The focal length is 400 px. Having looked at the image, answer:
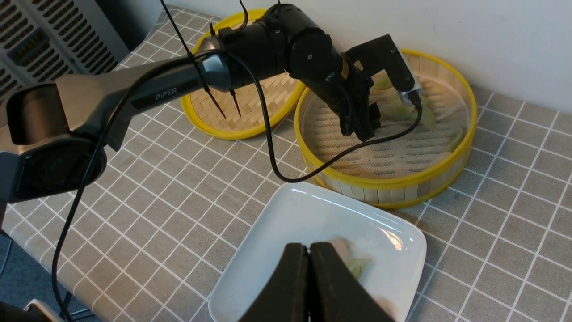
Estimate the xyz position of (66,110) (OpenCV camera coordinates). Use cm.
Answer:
(-20.3, -5.1, 36.3)

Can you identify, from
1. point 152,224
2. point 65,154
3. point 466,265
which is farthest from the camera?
point 152,224

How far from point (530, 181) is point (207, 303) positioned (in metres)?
0.480

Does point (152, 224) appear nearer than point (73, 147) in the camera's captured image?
No

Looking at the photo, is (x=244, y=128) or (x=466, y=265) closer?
(x=466, y=265)

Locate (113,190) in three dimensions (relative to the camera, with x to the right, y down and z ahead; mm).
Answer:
(-322, 39, 723)

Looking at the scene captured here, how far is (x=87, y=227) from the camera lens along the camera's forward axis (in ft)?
2.247

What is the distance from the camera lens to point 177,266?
60.9 cm

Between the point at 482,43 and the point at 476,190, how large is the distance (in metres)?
0.223

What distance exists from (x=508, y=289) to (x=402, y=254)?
128 millimetres

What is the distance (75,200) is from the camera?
389mm

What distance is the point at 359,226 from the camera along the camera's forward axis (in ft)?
1.886

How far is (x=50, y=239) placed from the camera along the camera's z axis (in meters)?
0.685

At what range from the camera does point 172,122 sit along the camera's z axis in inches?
31.23

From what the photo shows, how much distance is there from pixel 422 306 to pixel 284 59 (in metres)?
0.339

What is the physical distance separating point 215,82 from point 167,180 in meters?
0.345

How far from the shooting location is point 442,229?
55.2 cm

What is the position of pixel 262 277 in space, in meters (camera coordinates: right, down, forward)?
(-0.045, 0.153, 0.565)

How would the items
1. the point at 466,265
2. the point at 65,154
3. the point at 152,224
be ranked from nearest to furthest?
the point at 65,154 < the point at 466,265 < the point at 152,224

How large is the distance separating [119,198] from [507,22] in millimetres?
665

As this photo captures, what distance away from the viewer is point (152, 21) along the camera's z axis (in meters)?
1.121

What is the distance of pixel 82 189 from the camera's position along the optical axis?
1.231 ft
